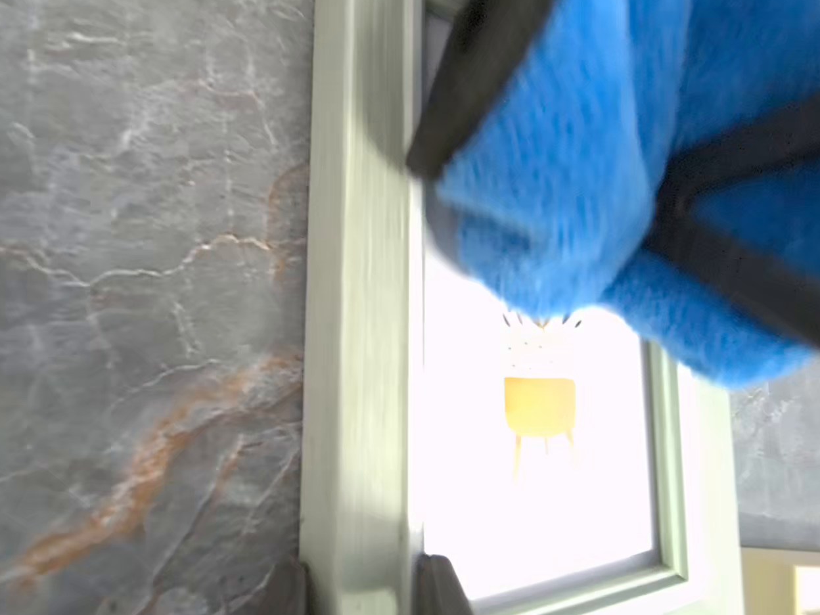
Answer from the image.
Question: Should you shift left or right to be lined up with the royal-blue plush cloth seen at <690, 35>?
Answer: Right

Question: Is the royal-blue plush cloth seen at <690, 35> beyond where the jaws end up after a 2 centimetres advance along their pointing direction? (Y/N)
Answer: Y

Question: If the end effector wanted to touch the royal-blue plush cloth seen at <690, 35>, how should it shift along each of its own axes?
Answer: 6.8 centimetres right, 9.8 centimetres up and 4.0 centimetres forward

